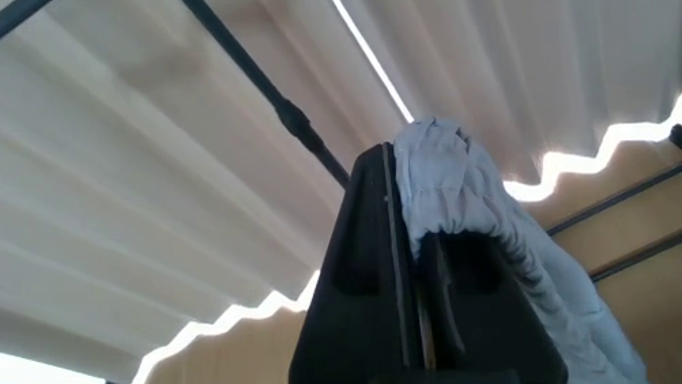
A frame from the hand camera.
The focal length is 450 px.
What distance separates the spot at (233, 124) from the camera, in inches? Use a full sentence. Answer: From the viewpoint of this photo, the spot at (233, 124) is 40.8 in away.
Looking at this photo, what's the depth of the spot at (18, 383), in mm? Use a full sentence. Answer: The spot at (18, 383) has a depth from the camera of 1507 mm.
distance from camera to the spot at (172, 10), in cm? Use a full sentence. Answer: Relative to the camera, the spot at (172, 10) sits at a depth of 79.4 cm.
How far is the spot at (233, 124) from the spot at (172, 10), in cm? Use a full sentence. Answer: The distance of the spot at (233, 124) from the spot at (172, 10) is about 29.7 cm.
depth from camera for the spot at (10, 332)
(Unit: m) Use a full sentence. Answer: Looking through the camera, the spot at (10, 332) is about 1.450 m away.
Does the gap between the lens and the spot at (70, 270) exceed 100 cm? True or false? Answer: True.
